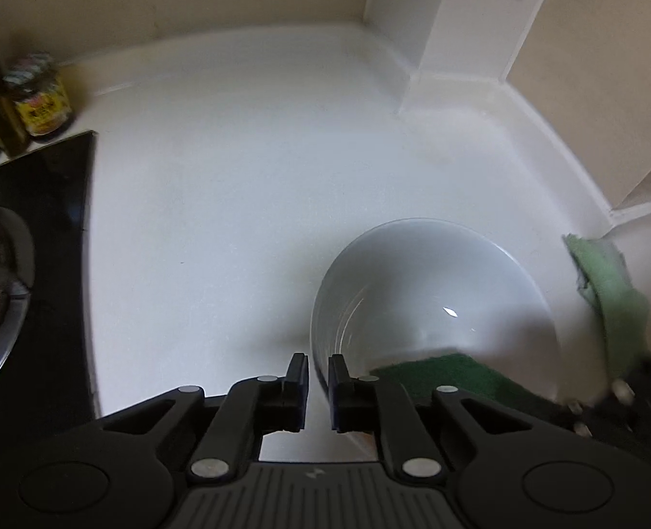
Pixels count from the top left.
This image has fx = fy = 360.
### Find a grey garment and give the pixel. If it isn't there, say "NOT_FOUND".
NOT_FOUND

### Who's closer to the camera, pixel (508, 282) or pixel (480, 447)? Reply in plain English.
In the comparison between pixel (508, 282) and pixel (480, 447), the closer to the camera is pixel (480, 447).

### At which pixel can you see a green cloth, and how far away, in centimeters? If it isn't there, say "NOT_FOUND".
(612, 297), 28 cm

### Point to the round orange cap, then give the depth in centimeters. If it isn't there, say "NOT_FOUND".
NOT_FOUND

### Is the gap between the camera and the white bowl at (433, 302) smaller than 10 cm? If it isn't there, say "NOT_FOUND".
No

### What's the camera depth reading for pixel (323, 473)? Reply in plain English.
Seen from the camera, pixel (323, 473) lies at a depth of 6 cm.

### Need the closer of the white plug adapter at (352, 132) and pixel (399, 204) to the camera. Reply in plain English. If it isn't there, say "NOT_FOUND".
NOT_FOUND

